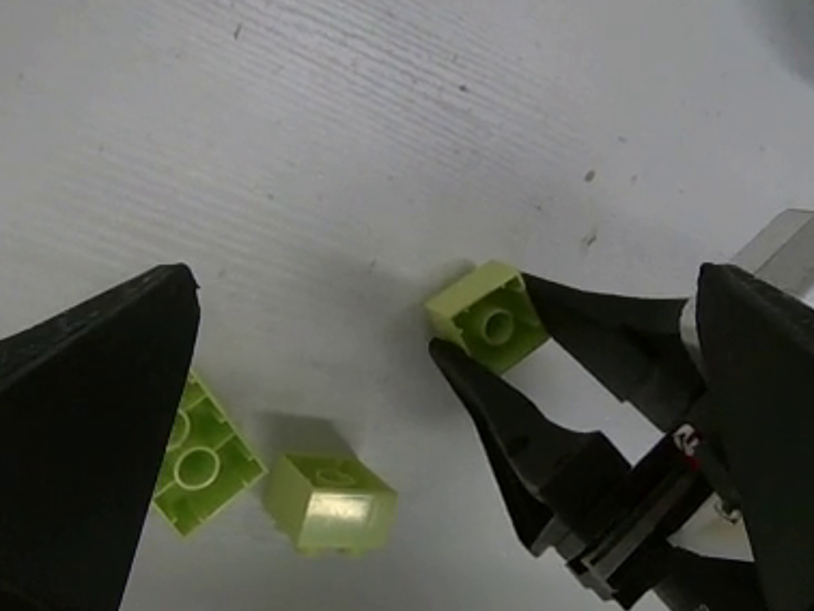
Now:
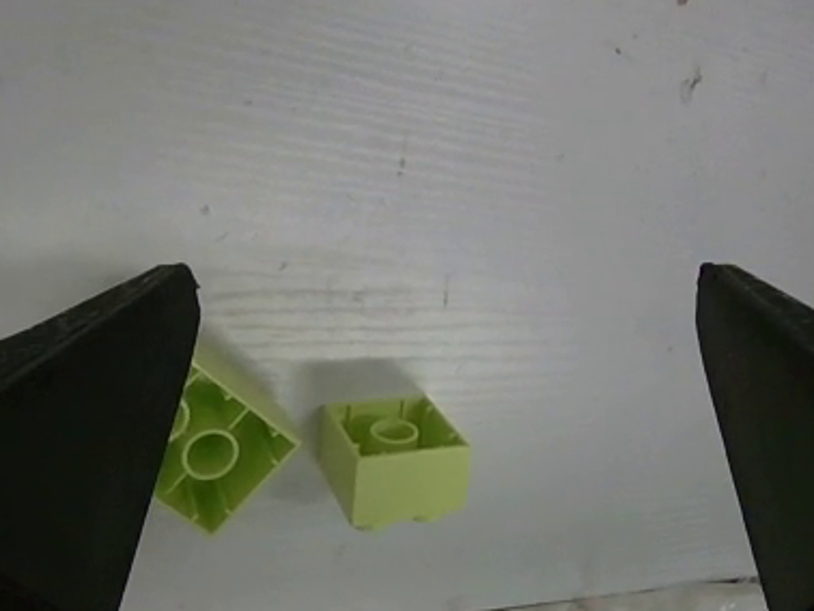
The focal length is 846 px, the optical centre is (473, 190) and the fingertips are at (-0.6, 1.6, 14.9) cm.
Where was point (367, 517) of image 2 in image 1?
[308, 541]
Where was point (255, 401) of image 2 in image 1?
[237, 428]
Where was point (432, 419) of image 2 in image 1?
[365, 474]
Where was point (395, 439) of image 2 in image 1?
[337, 482]
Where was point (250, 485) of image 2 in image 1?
[222, 499]
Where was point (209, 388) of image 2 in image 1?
[205, 408]
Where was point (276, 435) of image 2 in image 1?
[251, 460]
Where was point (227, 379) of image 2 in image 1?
[219, 403]
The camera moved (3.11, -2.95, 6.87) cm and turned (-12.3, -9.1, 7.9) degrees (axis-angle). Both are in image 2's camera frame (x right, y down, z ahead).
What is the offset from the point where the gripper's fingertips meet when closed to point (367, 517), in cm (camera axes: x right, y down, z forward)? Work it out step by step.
Match in image 1: (308, 541)
Lens distortion: small
Corrected for the turn = (308, 541) rotated by (12.3, 9.1, -7.9) degrees = (484, 348)
Disparity in y = 348 - 517 = -169 px
Pixels from centre = 348 - 190 = 158 px
Depth = (focal length × move down - pixels from centre × move ahead) / disparity = (846 × (-2.95) - 158 × 6.87) / (-169) = (-2495.7 - 1085.46) / (-169) = -3581.16 / (-169) = 21.2 cm
Right of the camera = (x - centre x) × depth / focal length = (367 - 473) × 21.2 / 846 = -2.7 cm
Down from the camera = (y - centre y) × depth / focal length = (517 - 190) × 21.2 / 846 = 8.2 cm
From the fingertips = (right, down, depth) - fingertips = (-2.7, 8.2, 21.2) - (-0.6, 1.6, 14.9) = (-2.1, 6.6, 6.3) cm
Between the fingers? no
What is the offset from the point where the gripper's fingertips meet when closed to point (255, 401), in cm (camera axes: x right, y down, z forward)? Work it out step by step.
Match in image 1: (237, 428)
Lens distortion: small
Corrected for the turn = (237, 428) rotated by (12.3, 9.1, -7.9) degrees = (403, 256)
Disparity in x = 403 - 255 = 148 px
Pixels from centre = 403 - 473 = -70 px
Depth = (focal length × move right - pixels from centre × move ahead) / disparity = (846 × 3.11 - (-70) × 6.87) / 148 = (2631.06 - (-480.9)) / 148 = 3111.96 / 148 = 21.0 cm
Right of the camera = (x - centre x) × depth / focal length = (255 - 473) × 21.0 / 846 = -5.4 cm
Down from the camera = (y - centre y) × depth / focal length = (401 - 190) × 21.0 / 846 = 5.2 cm
From the fingertips = (right, down, depth) - fingertips = (-5.4, 5.2, 21.0) - (-0.6, 1.6, 14.9) = (-4.8, 3.6, 6.1) cm
Between the fingers? no
